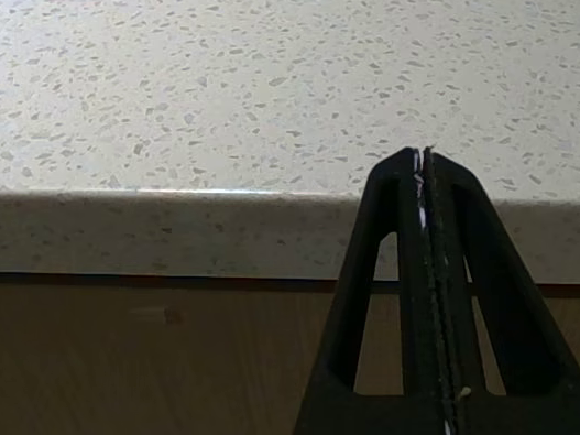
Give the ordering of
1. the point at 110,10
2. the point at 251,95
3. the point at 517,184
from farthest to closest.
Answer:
the point at 110,10, the point at 251,95, the point at 517,184

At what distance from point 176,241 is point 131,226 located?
15 mm

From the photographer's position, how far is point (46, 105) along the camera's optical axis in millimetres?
267

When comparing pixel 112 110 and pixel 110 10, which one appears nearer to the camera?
pixel 112 110

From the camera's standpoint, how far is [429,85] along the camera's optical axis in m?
0.261

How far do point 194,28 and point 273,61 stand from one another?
0.145 feet

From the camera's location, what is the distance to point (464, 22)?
0.954 feet

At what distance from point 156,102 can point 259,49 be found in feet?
0.163

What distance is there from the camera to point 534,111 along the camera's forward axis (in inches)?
9.66

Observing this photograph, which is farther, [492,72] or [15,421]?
[15,421]

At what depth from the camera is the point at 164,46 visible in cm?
29.2

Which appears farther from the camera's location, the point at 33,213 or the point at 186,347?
the point at 186,347

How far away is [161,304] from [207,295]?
1.9cm

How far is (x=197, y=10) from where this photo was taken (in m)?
0.312

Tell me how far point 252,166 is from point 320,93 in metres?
0.047

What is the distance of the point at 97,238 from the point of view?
24.1 centimetres

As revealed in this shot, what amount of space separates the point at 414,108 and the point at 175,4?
12.7 cm

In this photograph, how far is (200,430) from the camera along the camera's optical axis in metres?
0.330

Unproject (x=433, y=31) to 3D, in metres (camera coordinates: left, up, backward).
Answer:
(-0.060, 0.077, -0.288)

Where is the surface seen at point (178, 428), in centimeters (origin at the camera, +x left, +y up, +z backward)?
(4.9, -9.6, -33.3)

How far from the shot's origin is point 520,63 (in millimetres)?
267

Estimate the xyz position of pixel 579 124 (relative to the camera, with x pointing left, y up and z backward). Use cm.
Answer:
(-10.2, 3.3, -23.9)

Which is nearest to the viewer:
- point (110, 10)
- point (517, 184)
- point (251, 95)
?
point (517, 184)
